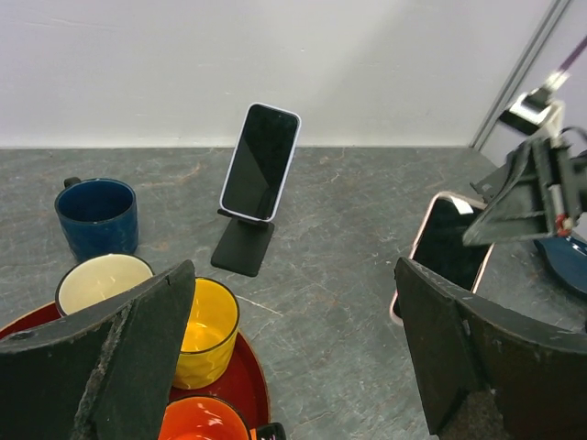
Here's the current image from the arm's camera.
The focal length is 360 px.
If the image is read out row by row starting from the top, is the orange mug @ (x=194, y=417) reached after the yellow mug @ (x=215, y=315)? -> yes
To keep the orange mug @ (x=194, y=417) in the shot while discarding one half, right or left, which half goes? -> right
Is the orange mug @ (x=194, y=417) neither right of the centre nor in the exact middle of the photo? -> yes
